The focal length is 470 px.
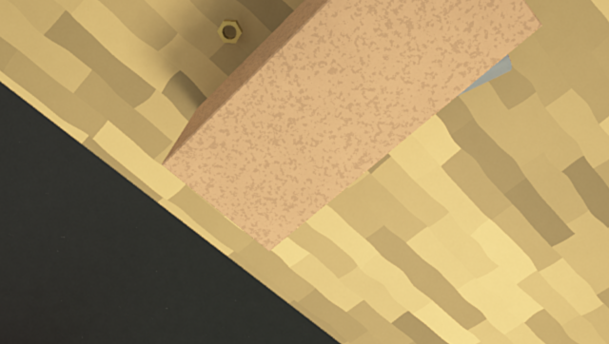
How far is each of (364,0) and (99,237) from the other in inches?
42.90

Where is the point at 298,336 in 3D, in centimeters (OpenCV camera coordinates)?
(-1.6, 44.3, 128.2)

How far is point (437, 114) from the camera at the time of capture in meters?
0.314

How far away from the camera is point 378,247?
0.364 metres

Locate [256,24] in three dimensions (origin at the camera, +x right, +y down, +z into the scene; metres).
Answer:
(-0.030, -0.091, 0.288)

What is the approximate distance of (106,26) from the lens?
28.9 cm

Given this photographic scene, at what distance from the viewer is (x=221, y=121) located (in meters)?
0.226

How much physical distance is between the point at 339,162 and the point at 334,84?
4.1 cm

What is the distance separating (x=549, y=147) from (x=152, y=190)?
284 mm

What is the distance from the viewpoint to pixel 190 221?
0.353 metres

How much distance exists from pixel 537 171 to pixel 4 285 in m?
1.288

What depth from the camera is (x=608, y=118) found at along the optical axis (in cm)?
31.5

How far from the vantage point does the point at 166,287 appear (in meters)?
1.205

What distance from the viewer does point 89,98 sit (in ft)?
1.017
